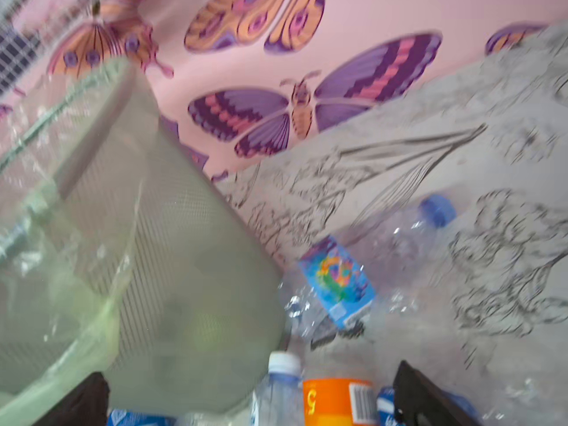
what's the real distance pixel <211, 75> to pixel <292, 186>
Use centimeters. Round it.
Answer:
roughly 20cm
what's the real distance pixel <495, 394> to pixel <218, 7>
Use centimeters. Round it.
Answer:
roughly 48cm
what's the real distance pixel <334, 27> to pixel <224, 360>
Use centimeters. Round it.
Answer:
roughly 41cm
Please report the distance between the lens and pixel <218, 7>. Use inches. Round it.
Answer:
roughly 16in
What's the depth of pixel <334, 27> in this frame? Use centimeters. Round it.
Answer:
roughly 42cm
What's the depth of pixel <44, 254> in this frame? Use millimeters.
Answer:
roughly 117mm
